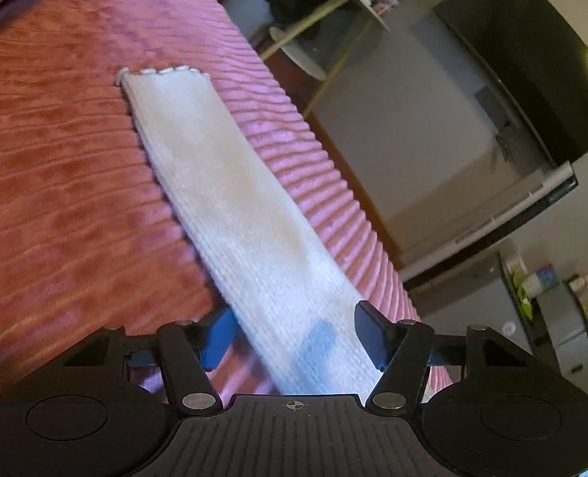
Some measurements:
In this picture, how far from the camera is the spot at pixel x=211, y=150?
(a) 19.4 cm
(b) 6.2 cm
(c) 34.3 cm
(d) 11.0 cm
a
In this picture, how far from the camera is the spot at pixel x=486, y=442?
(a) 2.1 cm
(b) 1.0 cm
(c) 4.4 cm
c
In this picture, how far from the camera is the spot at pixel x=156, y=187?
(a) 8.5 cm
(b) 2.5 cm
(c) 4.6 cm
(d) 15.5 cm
d
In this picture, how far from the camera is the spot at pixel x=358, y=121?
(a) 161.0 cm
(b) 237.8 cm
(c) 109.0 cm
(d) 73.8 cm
a
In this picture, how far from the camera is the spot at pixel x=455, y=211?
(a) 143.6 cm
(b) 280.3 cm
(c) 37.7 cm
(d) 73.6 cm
a
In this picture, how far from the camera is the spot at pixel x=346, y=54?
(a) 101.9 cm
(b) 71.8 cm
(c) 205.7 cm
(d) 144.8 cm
d
